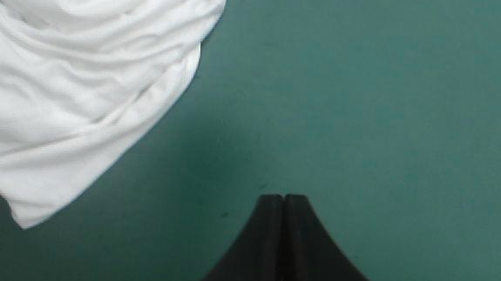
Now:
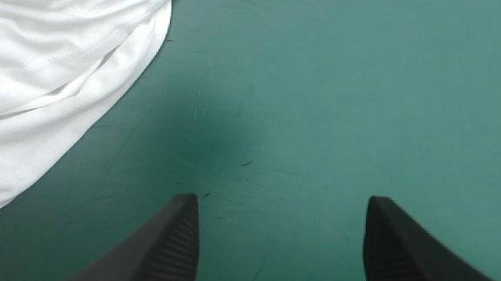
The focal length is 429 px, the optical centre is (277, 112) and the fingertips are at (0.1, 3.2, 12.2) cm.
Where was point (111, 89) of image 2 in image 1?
[145, 119]
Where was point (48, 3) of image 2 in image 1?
[98, 47]
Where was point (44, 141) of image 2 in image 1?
[85, 163]
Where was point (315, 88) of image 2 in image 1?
[325, 119]
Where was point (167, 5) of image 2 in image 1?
[197, 48]
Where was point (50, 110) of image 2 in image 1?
[92, 136]
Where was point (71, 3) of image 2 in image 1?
[117, 47]
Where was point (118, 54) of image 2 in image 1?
[153, 89]
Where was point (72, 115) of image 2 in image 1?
[110, 141]
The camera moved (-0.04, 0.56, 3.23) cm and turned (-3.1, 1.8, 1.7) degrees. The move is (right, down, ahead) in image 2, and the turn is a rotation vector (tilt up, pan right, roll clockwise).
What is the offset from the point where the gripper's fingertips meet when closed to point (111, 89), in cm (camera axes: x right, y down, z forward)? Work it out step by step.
In image 1: (145, 119)
Lens distortion: small
With the camera's turn undone = (145, 119) rotated by (3.1, -1.8, -1.7) degrees = (130, 100)
Parallax in x = 130 - 111 = 19 px
Pixels from centre = 130 - 277 = -147 px
Depth = (focal length · move right - pixels from centre · move ahead) / parallax = (429 · (-0.04) - (-147) · 3.23) / 19 = (-17.16 - (-474.81)) / 19 = 457.65 / 19 = 24.1 cm
Right of the camera = (x - centre x) · depth / focal length = (111 - 277) · 24.1 / 429 = -9.3 cm
Down from the camera = (y - centre y) · depth / focal length = (89 - 112) · 24.1 / 429 = -1.3 cm
Offset = (right, down, depth) - fingertips = (-9.3, -1.3, 24.1) - (0.1, 3.2, 12.2) = (-9.4, -4.5, 11.9) cm
Between the fingers? no
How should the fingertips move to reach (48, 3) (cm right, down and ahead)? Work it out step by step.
In image 1: (98, 47)
Lens distortion: small
With the camera's turn undone = (98, 47) rotated by (3.1, -1.8, -1.7) degrees = (78, 28)
Parallax in x = 78 - 48 = 30 px
Pixels from centre = 78 - 277 = -199 px
Depth = (focal length · move right - pixels from centre · move ahead) / parallax = (429 · (-0.04) - (-199) · 3.23) / 30 = (-17.16 - (-642.77)) / 30 = 625.61 / 30 = 20.9 cm
Right of the camera ≈ -11.0 cm
Down from the camera ≈ -5.3 cm
Offset = (right, down, depth) - fingertips = (-11.0, -5.3, 20.9) - (0.1, 3.2, 12.2) = (-11.1, -8.5, 8.7) cm
Between the fingers? no
